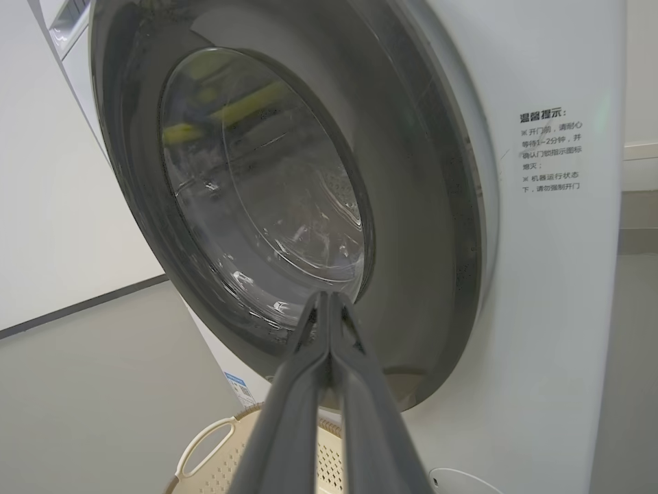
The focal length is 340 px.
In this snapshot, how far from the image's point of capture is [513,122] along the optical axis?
17.8 centimetres

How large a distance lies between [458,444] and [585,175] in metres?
0.28

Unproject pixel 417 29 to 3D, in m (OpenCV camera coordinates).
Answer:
(0.042, -0.102, 0.155)

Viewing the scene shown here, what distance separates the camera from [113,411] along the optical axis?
2.577 ft

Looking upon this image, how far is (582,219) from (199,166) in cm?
37.3

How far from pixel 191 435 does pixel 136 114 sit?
61.0 cm

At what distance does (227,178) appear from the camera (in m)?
0.40

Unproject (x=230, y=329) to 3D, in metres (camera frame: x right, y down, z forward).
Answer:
(-0.129, 0.109, 0.438)

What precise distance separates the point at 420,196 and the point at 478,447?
27.1cm

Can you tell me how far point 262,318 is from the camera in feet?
1.36

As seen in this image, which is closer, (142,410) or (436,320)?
(436,320)

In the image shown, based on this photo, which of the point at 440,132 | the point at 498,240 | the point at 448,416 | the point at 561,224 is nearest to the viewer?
the point at 440,132

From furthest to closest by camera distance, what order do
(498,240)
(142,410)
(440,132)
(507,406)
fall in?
(142,410), (507,406), (498,240), (440,132)

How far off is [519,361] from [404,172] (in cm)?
17.1

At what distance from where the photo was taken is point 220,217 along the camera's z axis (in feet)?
1.41

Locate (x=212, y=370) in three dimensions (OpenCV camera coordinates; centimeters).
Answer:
(-29.4, 31.1, 83.3)

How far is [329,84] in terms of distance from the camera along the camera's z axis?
0.638 ft

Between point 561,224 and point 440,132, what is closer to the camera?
point 440,132

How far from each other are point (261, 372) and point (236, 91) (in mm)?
327

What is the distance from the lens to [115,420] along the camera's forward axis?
0.76 meters

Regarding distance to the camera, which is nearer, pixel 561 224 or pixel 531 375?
pixel 561 224

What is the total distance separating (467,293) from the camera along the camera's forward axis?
19.2 centimetres

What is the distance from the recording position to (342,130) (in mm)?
206
